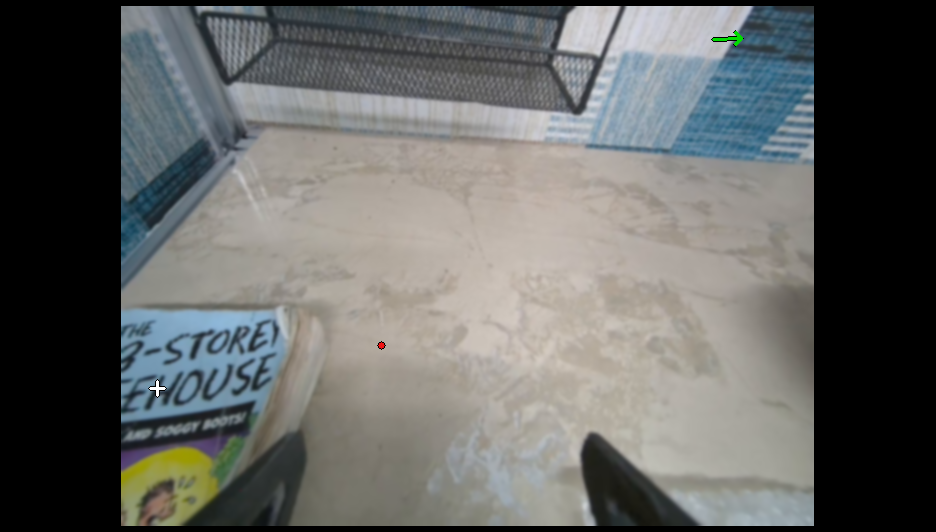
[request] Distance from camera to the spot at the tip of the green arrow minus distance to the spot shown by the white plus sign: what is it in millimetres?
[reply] Approx. 234 millimeters.
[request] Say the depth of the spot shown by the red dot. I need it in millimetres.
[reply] Approx. 178 millimeters.
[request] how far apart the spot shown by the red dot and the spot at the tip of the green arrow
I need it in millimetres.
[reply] Approx. 516 millimeters.
